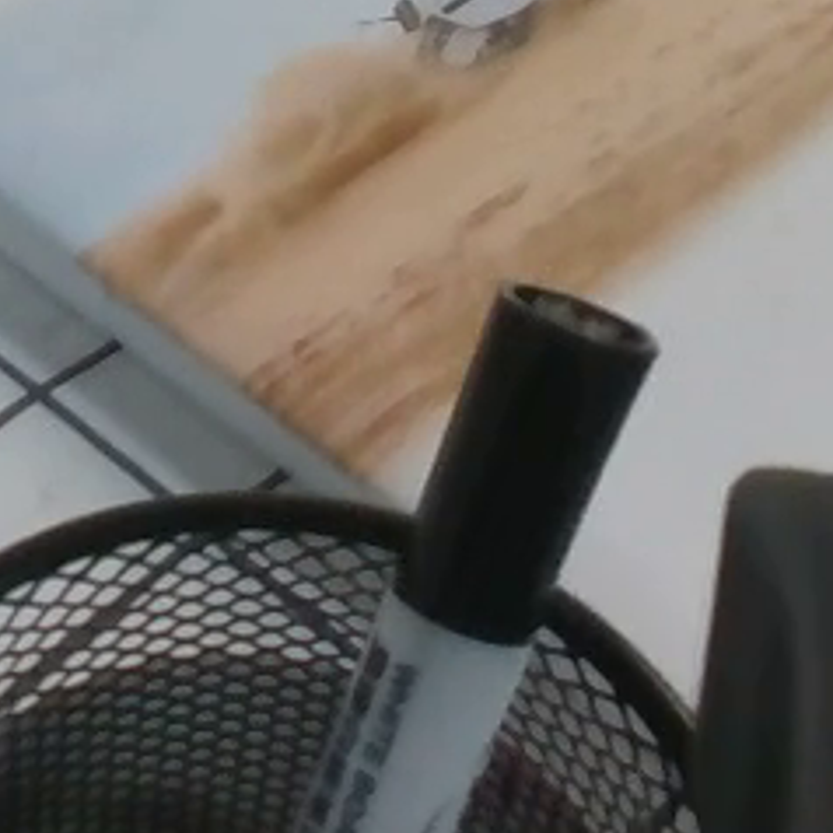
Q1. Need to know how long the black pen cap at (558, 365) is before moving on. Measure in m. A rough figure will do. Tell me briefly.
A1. At its longest, the black pen cap at (558, 365) measures roughly 0.03 m.

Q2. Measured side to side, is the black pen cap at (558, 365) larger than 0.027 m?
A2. no

